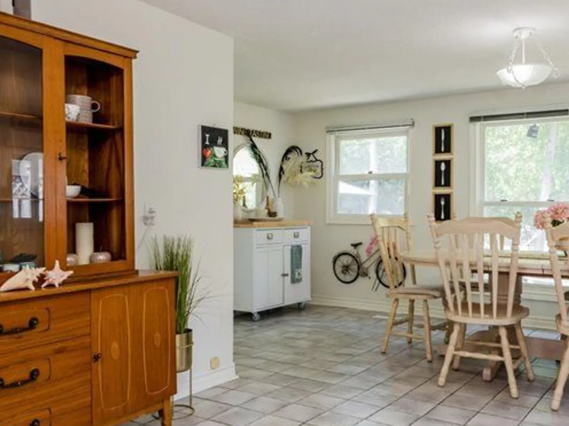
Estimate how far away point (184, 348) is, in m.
3.199
